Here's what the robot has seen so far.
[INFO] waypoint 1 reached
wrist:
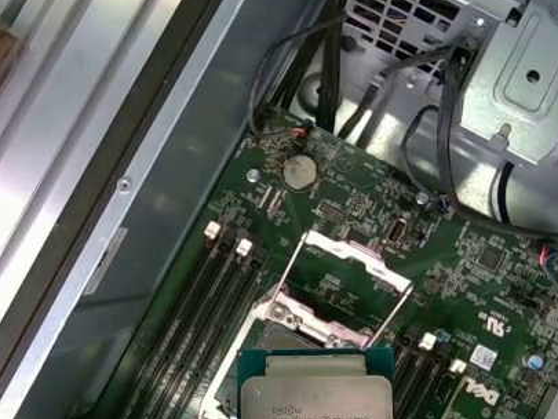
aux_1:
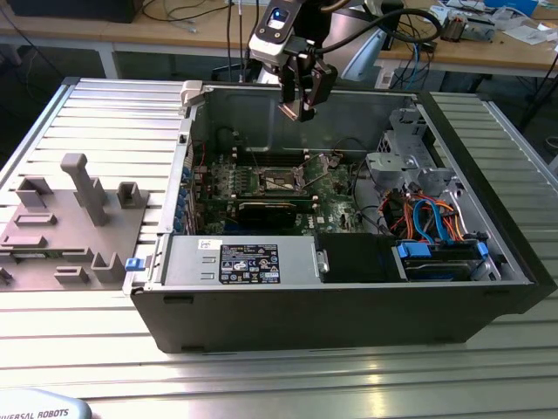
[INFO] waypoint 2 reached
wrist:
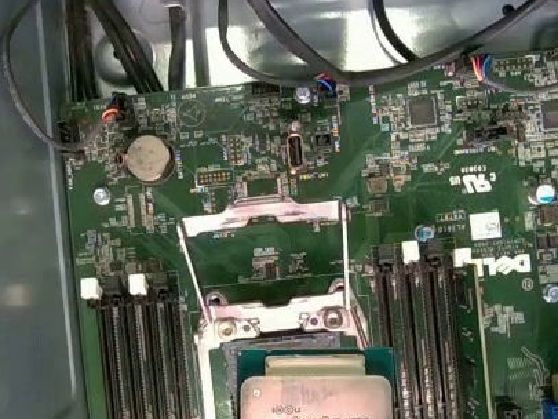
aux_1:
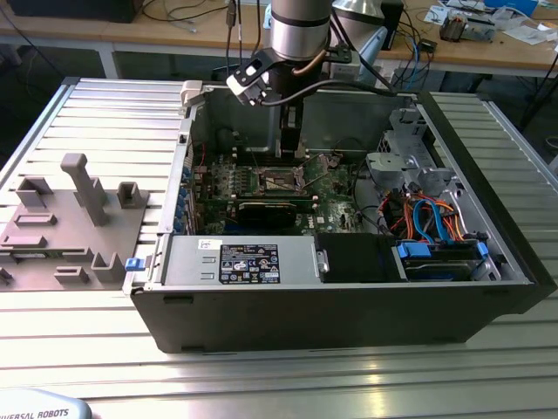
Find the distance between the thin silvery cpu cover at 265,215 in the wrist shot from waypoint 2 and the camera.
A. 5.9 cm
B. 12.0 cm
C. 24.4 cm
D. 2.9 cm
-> C
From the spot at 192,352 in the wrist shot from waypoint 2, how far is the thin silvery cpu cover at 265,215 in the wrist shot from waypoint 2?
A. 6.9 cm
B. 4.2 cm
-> A
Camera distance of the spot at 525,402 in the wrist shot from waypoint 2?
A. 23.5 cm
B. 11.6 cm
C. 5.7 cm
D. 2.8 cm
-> A
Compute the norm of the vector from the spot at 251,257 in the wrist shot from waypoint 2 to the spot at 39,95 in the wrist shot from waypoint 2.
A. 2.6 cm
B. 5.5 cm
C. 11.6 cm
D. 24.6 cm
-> C
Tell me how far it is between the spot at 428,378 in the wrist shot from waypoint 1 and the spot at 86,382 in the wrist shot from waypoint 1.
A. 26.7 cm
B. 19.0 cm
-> B
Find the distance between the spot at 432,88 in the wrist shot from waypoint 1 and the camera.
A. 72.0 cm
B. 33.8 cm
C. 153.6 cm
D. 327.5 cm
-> B
